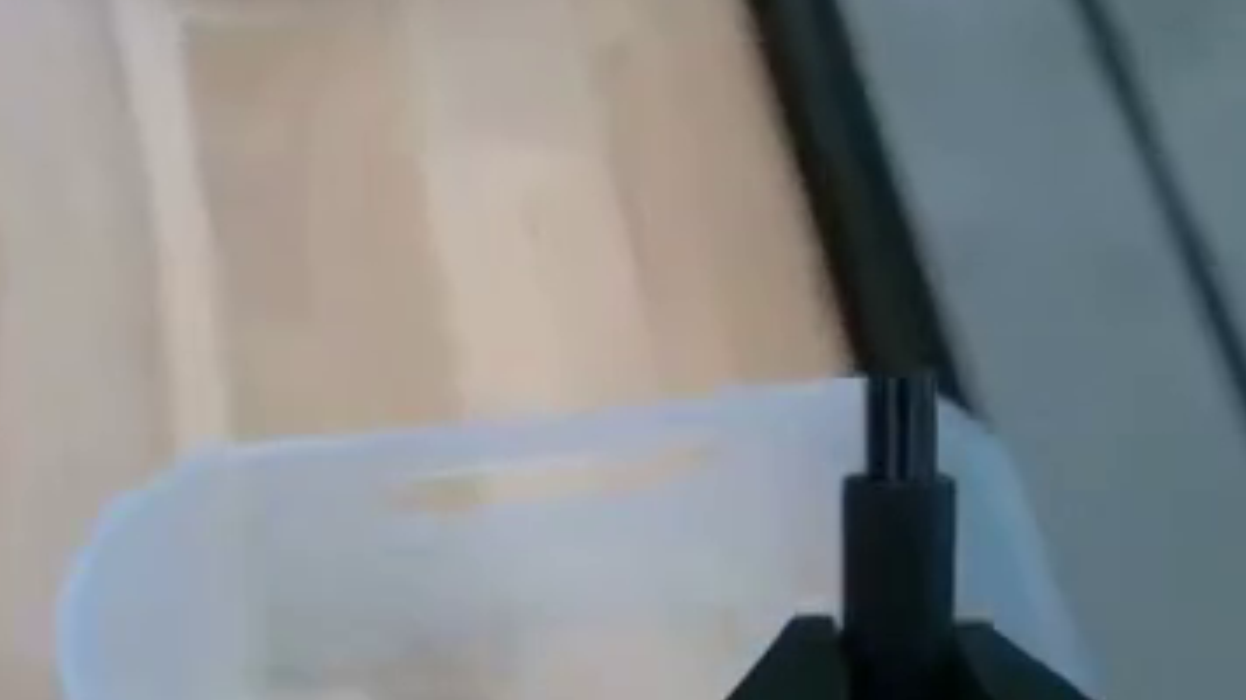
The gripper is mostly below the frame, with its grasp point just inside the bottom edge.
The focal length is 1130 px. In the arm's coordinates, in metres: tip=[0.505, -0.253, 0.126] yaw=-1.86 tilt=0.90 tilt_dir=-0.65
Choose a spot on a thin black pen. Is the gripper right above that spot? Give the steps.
Thin black pen: at (897, 589)
Where the gripper would land: (875, 693)
Error right in the picture ≈ -0.007 m
Error up in the picture ≈ 0.003 m
Picture right, in the arm's axes = (cos(yaw), sin(yaw)) = (cos(-1.86), sin(-1.86)) = (-0.285, -0.958)
Picture up, in the arm's axes = (-sin(yaw), cos(yaw)) = (0.958, -0.285)
Move = error right · picture right + error up · picture up = -0.007 · (-0.285, -0.958) + 0.003 · (0.958, -0.285) = (0.005, 0.006) m
New position = tip + move = (0.505, -0.253) + (0.005, 0.006) = (0.510, -0.247) m
Length of the move = √(0.005² + 0.006²) = 0.008 m
Lined up (within 0.02 m)? 0.008 < 0.02, so yes
